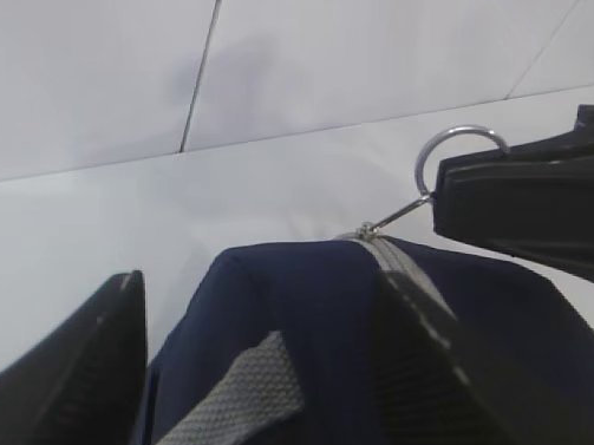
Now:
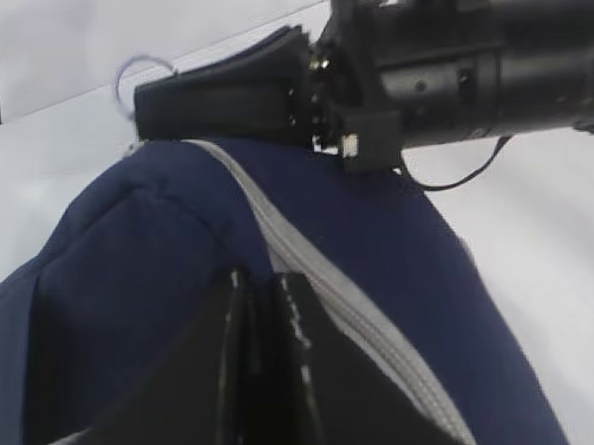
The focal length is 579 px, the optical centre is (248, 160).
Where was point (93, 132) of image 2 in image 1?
[261, 180]
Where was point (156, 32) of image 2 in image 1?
[341, 96]
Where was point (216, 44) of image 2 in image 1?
[390, 120]
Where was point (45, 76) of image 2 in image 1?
[232, 116]
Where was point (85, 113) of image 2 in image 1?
[256, 160]
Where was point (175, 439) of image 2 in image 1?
on the gripper
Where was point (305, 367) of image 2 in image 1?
on the gripper
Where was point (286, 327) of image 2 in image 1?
on the gripper
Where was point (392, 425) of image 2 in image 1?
on the gripper
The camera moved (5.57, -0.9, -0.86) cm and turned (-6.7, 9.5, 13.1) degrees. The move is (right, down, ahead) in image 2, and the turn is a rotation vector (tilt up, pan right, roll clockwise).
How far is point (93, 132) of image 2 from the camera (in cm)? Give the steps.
Match in image 1: (261, 180)
Lens distortion: small
With the camera's turn undone = (261, 180) rotated by (6.7, -9.5, -13.1) degrees = (162, 120)
Shift in x = 162 - 93 = 69 px
Pixels from centre = 162 - 248 = -86 px
Depth = (focal length * move right - pixels from centre * move ahead) / shift = (579 * 5.57 - (-86) * (-0.86)) / 69 = (3225.03 - 73.96) / 69 = 3151.07 / 69 = 45.7 cm
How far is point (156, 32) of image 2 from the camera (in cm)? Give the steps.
Match in image 1: (341, 96)
Lens distortion: small
With the camera's turn undone = (341, 96) rotated by (6.7, -9.5, -13.1) degrees = (221, 19)
Shift in x = 221 - 156 = 65 px
Pixels from centre = 221 - 248 = -27 px
Depth = (focal length * move right - pixels from centre * move ahead) / shift = (579 * 5.57 - (-27) * (-0.86)) / 65 = (3225.03 - 23.22) / 65 = 3201.81 / 65 = 49.3 cm
